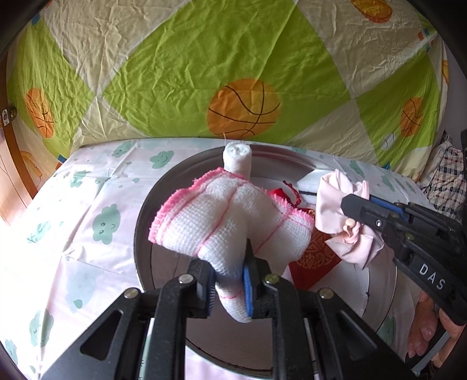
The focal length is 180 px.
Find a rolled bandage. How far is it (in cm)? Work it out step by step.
Location: (237, 158)
Edge pixels: (223, 160), (251, 161)
Apparent span = sqrt((251 - 223)**2 + (161 - 160)**2) = 28 px
Physical span ~ 3.1 cm
Depth = focal length * physical span / apparent span = 180 * 3.1 / 28 = 19.9 cm
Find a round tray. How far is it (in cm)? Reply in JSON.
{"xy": [145, 222], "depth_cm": 14.7}
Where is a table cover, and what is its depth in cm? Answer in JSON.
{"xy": [88, 187], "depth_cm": 24.8}
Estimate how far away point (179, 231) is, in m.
0.09
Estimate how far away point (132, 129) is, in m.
0.34
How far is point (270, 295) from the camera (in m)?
0.07
